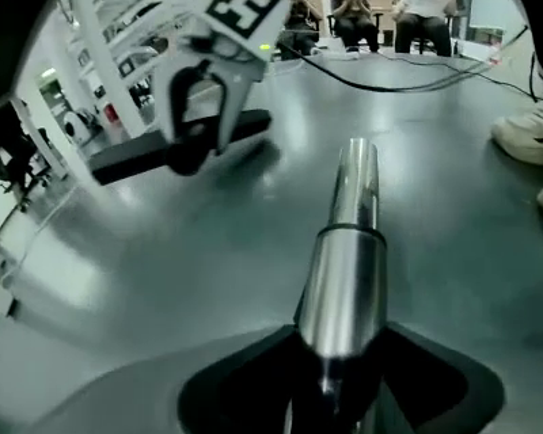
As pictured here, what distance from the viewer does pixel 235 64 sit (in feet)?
0.638

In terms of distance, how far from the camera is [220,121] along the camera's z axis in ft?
0.753

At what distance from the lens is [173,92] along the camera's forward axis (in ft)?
0.698

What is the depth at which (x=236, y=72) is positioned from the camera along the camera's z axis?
20.0cm

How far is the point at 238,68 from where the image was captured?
19.7cm
